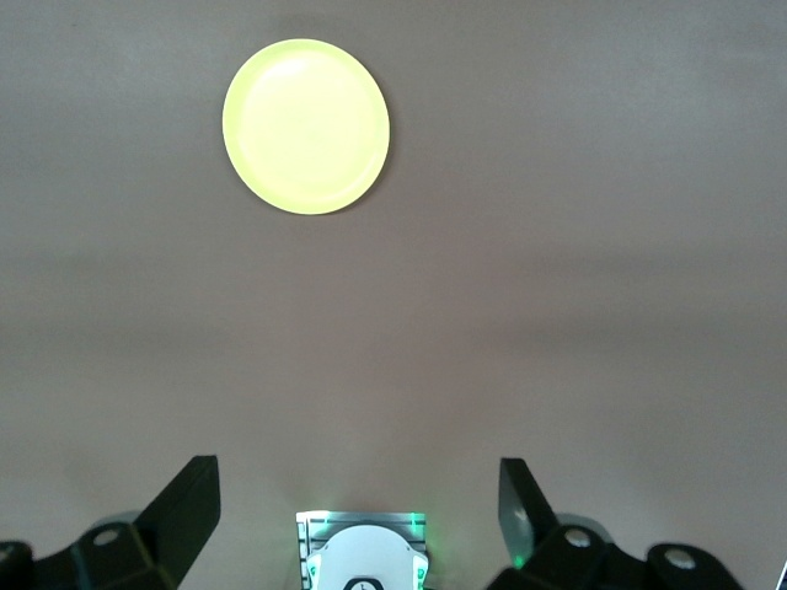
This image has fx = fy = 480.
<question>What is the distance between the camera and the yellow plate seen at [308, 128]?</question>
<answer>Approximately 53.9 centimetres</answer>
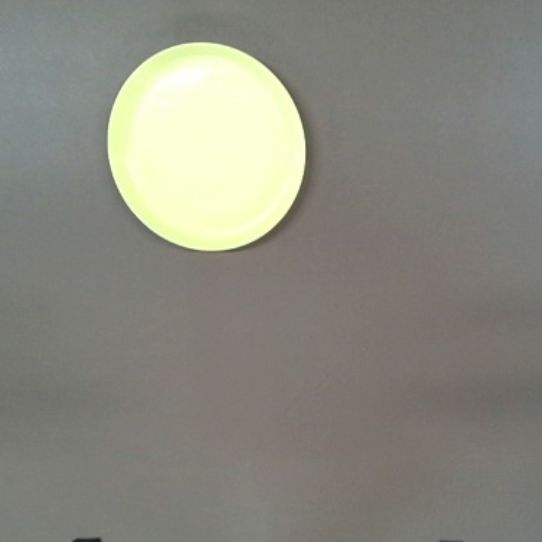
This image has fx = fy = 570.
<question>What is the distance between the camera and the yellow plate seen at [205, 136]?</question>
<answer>Approximately 53.6 centimetres</answer>
